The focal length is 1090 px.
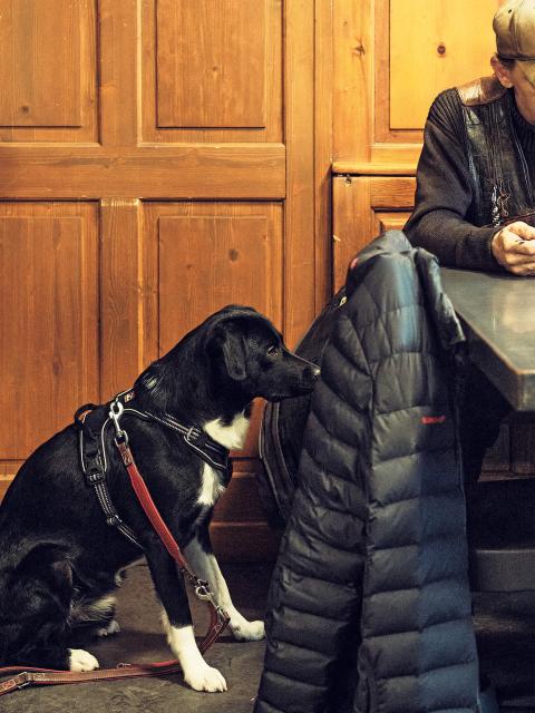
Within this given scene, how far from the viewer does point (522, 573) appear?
6.29 feet

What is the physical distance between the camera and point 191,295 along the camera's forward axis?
10.9 ft

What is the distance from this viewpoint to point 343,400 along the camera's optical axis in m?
1.84

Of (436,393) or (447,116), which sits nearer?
(436,393)

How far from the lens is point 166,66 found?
324cm

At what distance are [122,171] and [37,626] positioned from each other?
4.52 feet

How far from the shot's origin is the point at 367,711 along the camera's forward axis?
1.78m

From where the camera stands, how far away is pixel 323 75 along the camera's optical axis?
10.6 ft

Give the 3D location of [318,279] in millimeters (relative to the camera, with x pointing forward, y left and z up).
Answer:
(3316, -154, 235)

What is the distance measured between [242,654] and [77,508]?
1.85 ft

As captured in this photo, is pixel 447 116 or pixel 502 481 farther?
pixel 447 116

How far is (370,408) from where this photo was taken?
5.84 feet

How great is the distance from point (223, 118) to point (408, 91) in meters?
0.56

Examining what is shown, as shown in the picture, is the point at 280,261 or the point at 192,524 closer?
the point at 192,524

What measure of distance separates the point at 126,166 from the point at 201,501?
3.78 ft

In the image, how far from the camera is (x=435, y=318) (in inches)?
69.2

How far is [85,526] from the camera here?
103 inches

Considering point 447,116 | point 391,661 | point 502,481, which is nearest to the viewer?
point 391,661

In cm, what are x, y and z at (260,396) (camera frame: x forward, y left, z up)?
(263, 2, -10)

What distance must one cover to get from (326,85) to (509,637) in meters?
1.65

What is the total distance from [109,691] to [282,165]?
159 cm

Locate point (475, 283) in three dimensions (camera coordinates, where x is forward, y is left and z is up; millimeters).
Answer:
(2303, -438, 154)

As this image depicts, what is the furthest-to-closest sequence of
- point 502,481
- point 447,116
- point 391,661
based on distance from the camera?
point 447,116 > point 502,481 > point 391,661
